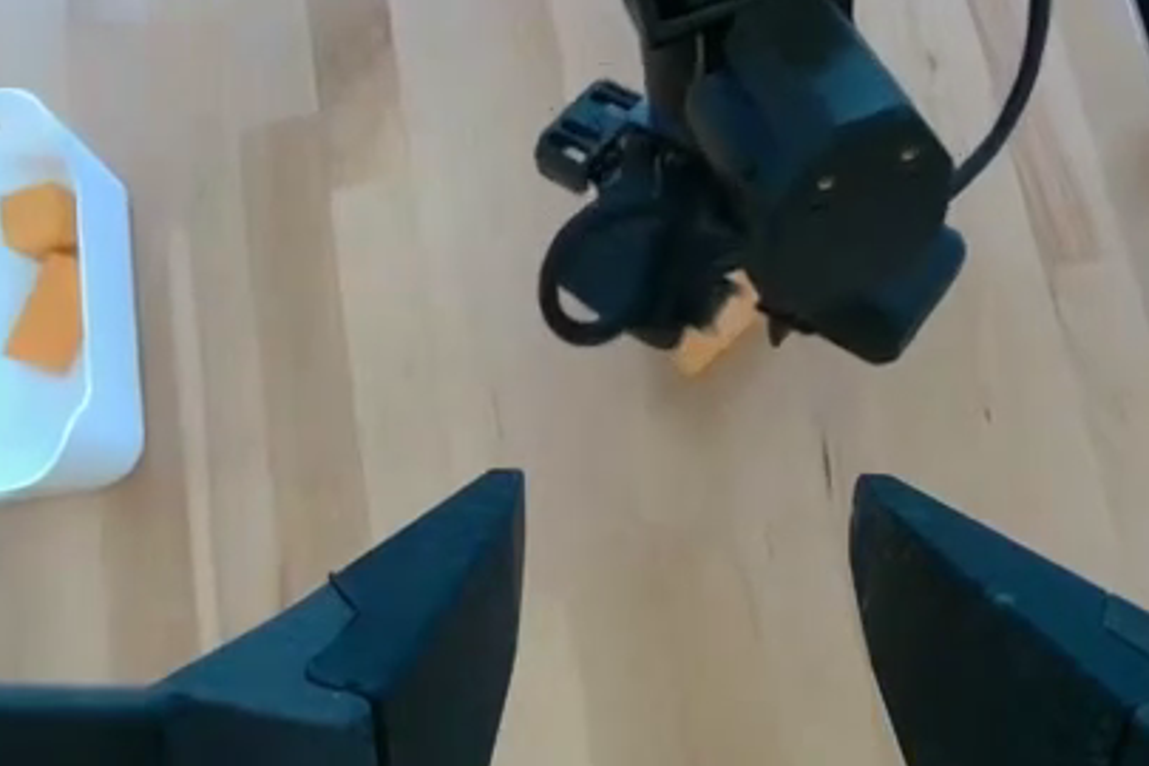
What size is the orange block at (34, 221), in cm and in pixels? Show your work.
Real size ~ 3.8 cm
Edges: (1, 221), (75, 221)
Size in the image = 75 - 1 = 74 px
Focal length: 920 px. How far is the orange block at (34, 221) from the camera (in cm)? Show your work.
Distance = focal length * real size / size in the image = 920 * 3.8 / 74 = 47.2 cm
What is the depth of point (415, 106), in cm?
52.9
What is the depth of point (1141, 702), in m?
0.059
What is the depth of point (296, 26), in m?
0.542
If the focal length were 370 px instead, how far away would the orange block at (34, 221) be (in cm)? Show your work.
Distance = focal length * real size / size in the image = 370 * 3.8 / 74 = 19.0 cm
